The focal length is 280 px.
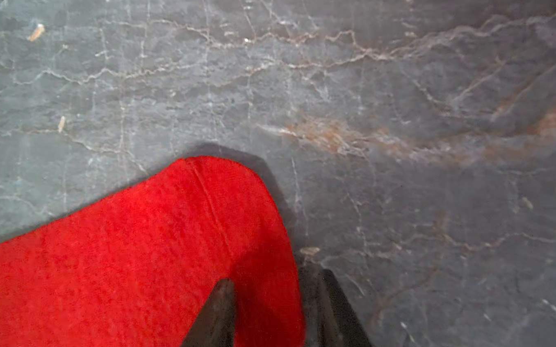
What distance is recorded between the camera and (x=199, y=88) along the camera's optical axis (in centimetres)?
10.6

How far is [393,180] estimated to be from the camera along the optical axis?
0.100m

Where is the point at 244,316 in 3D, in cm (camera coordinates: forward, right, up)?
(10.3, -1.2, -4.7)

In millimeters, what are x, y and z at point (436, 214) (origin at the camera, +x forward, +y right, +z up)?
(100, 55, -13)

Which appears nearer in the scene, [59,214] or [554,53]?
[554,53]

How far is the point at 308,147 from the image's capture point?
0.337 ft

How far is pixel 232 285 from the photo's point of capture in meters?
0.100

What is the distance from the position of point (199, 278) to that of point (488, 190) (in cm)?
10.6

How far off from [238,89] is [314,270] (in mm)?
69

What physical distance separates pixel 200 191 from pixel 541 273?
0.392 feet

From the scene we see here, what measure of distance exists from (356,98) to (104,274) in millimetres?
114

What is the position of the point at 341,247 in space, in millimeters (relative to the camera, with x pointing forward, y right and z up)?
(103, 23, -24)

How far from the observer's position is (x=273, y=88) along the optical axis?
10.3 cm

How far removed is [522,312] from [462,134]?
5.8 centimetres

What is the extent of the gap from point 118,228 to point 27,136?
0.188ft

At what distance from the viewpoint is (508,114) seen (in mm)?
95

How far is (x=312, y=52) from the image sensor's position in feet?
0.330

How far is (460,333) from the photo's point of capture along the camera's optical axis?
0.331 ft

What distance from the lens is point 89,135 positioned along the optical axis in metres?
0.111
